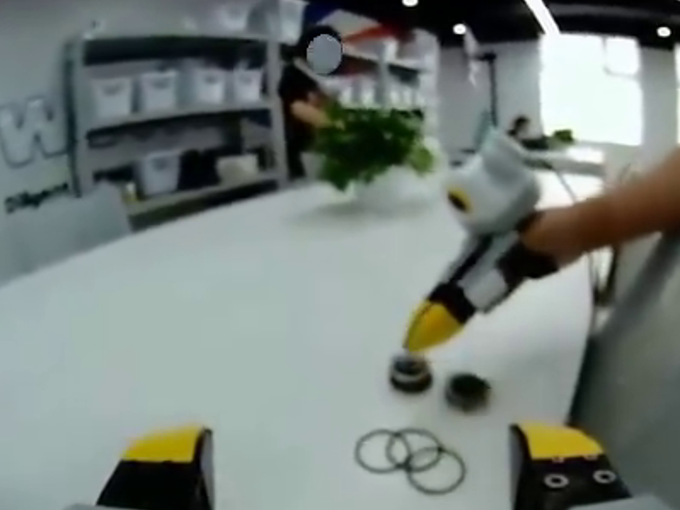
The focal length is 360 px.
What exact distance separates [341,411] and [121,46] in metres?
2.516

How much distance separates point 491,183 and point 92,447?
1.431 ft

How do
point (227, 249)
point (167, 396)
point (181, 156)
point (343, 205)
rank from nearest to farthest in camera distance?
1. point (167, 396)
2. point (227, 249)
3. point (343, 205)
4. point (181, 156)

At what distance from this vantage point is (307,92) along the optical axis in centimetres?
169.5

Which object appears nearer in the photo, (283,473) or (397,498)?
(397,498)

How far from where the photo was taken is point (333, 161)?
3.160 feet

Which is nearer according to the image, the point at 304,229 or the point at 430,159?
the point at 304,229

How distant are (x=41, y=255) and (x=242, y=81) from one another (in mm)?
1863

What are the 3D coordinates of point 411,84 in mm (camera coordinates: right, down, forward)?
(877, -2131, 4112)

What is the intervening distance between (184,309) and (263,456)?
0.326 m

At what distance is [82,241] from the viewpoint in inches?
40.17

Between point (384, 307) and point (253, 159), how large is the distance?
98.58 inches

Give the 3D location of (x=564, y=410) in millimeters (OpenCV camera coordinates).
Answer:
(203, 140, 260)

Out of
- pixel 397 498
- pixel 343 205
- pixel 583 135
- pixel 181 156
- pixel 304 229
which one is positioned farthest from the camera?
pixel 583 135

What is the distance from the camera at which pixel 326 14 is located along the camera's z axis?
3286mm

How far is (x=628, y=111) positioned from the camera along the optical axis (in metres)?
3.356

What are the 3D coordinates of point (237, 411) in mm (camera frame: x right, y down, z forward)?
(-97, 147, 310)

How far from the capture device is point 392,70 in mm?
3853

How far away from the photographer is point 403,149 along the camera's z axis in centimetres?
90.0

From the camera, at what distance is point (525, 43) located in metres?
4.014

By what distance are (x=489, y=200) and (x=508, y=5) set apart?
17.548 feet

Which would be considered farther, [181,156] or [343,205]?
[181,156]

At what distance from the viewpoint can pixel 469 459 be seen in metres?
0.235
